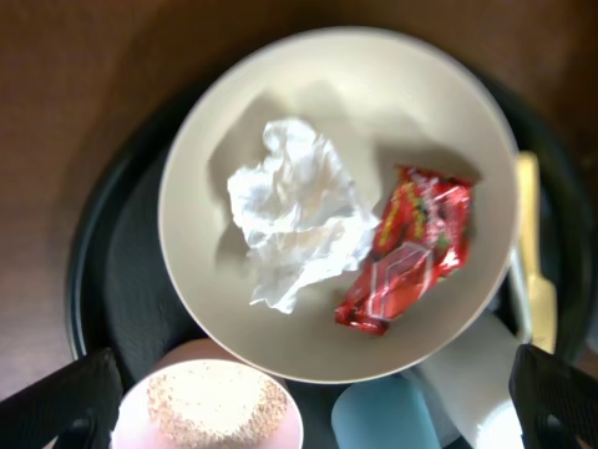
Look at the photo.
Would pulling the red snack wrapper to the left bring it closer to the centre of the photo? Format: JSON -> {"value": "yes"}
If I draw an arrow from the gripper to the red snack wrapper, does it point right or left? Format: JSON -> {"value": "right"}
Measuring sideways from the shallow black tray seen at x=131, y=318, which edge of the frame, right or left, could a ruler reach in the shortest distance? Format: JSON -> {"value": "left"}
